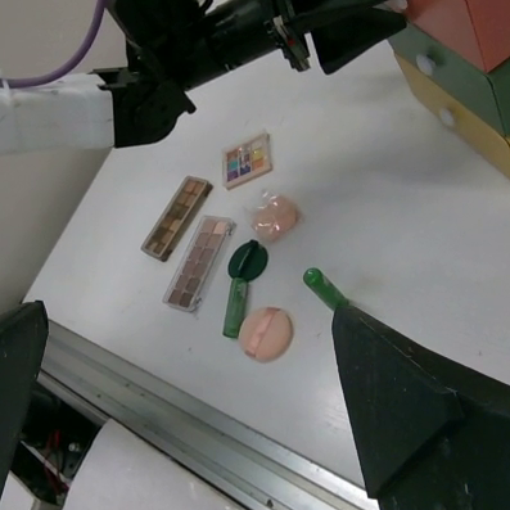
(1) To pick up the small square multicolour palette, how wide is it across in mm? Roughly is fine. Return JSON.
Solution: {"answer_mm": 69}
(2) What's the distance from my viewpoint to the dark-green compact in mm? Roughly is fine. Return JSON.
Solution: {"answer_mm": 592}
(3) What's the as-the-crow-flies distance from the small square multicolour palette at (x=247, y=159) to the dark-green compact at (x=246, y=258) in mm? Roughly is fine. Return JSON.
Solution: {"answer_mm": 166}
